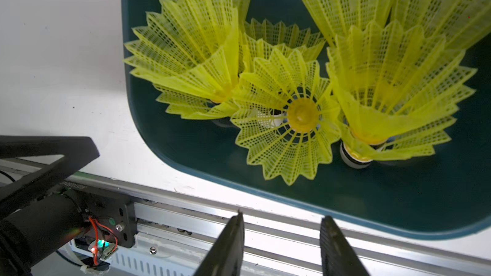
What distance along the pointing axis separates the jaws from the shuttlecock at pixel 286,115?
Around 2.4 in forward.
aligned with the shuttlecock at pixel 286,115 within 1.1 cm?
No.
